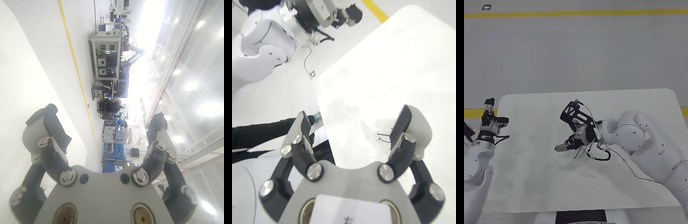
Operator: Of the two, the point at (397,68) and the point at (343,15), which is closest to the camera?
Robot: Of the point at (397,68) and the point at (343,15), the lower depth value goes to the point at (343,15).
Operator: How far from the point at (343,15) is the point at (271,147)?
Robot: The 3D distance between the point at (271,147) and the point at (343,15) comes to 215.3 centimeters.
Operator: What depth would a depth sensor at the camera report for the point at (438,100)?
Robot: Looking through the camera, the point at (438,100) is about 25.9 centimeters away.
